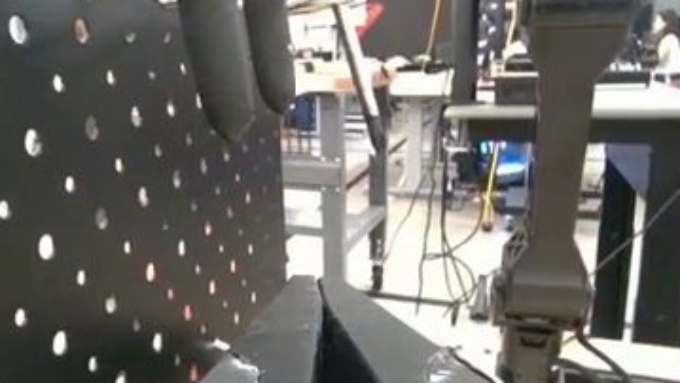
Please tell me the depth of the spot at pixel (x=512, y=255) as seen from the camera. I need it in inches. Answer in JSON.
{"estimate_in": 23.6}
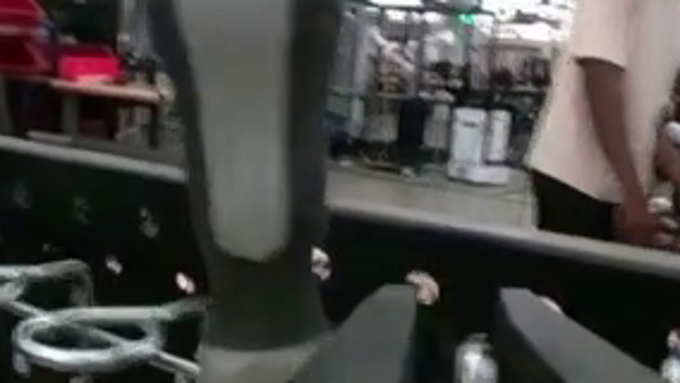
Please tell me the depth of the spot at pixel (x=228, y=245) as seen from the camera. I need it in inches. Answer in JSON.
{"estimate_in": 4.4}
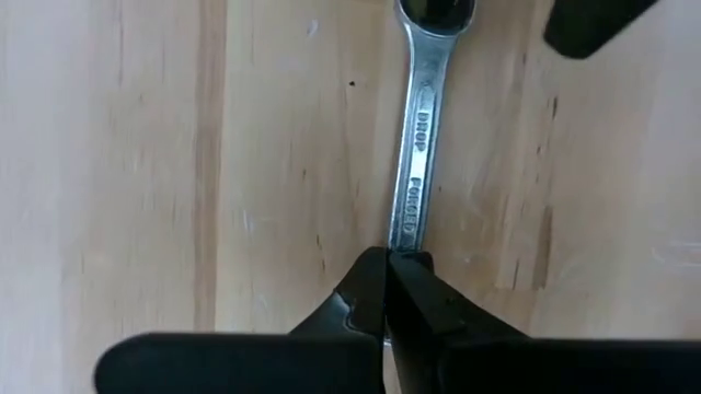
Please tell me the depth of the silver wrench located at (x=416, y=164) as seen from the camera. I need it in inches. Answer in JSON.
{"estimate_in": 3.8}
